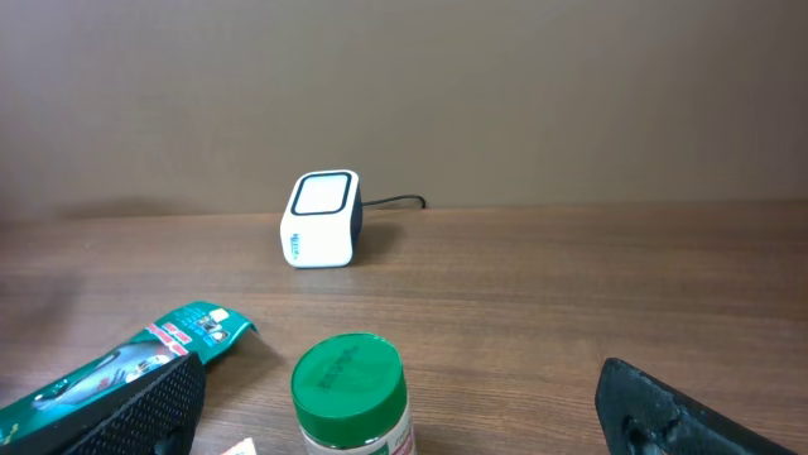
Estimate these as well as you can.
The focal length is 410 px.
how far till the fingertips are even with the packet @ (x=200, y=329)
about 22.4 cm
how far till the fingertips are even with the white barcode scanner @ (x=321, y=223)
about 38.1 cm
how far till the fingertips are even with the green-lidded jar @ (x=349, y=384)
about 9.7 cm
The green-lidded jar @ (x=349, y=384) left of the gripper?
yes
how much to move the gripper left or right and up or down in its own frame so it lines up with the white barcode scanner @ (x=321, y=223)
left 9.8 cm; down 13.2 cm
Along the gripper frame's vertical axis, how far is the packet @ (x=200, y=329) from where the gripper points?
down 16.7 cm
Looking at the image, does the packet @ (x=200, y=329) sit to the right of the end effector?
no
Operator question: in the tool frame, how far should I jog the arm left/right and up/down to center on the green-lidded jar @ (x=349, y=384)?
left 2.9 cm; down 10.3 cm
